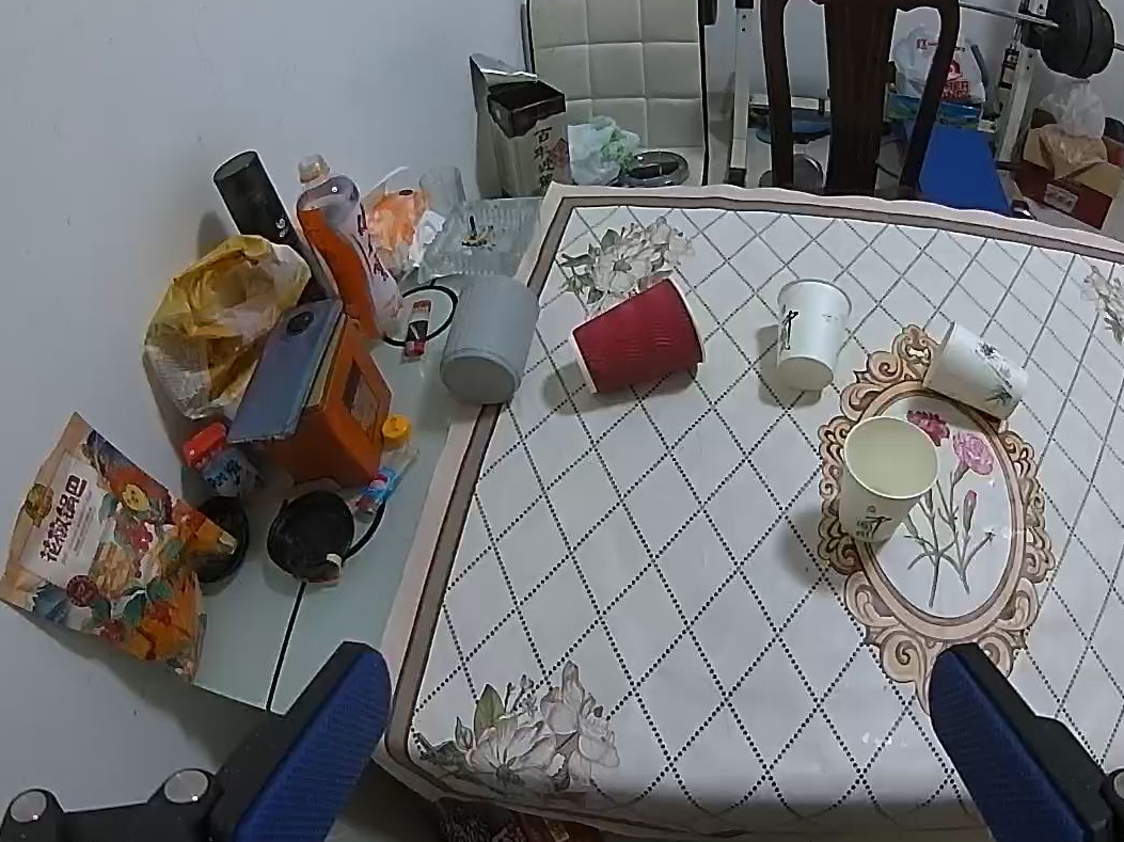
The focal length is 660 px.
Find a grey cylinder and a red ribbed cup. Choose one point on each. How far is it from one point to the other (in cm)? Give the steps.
Grey cylinder: pixel (489, 340), depth ≈ 58.3 cm
Red ribbed cup: pixel (638, 353), depth ≈ 58.5 cm
Offset across the image ≈ 13.8 cm
Depth offset = 58.5 - 58.3 = 0.2 cm
Total distance = √(offset across the image² + depth offset²) = √(13.8² + 0.2²) = 13.8 cm
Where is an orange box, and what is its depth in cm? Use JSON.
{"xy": [332, 415], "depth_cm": 51.4}
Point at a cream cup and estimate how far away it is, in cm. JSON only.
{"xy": [887, 476], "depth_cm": 46.1}
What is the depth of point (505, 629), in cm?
50.2
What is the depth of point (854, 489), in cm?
47.1
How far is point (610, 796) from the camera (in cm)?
43.0
